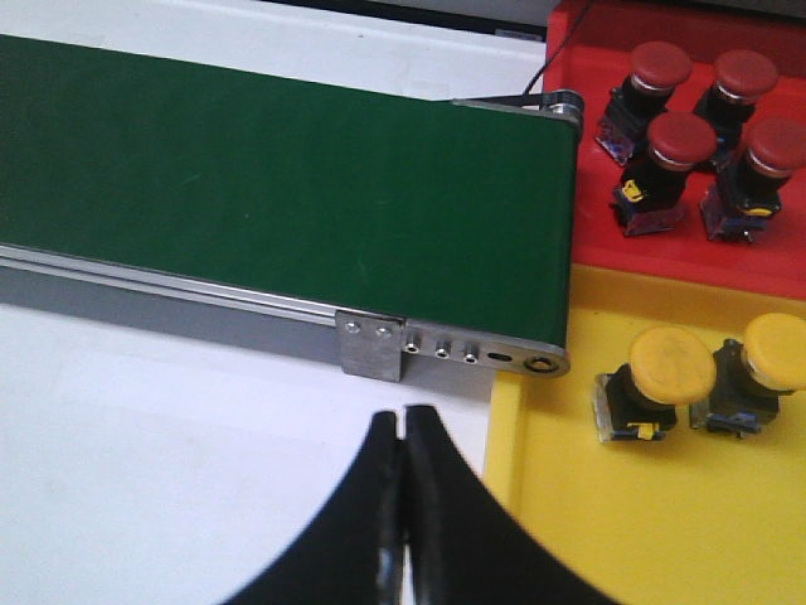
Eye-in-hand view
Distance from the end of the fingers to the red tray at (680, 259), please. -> 33.7 centimetres.
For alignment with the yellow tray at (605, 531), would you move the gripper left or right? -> Right.
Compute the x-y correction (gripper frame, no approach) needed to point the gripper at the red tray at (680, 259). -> Right by 17.5 centimetres / down by 5.2 centimetres.
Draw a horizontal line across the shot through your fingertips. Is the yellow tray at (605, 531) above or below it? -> Below.
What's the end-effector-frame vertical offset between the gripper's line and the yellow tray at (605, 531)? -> Down by 15.2 centimetres.
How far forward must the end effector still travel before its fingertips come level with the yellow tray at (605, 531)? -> 15.2 centimetres.
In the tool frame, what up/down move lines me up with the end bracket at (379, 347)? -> Down by 6.9 centimetres.
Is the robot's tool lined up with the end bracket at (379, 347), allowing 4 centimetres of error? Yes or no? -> No.
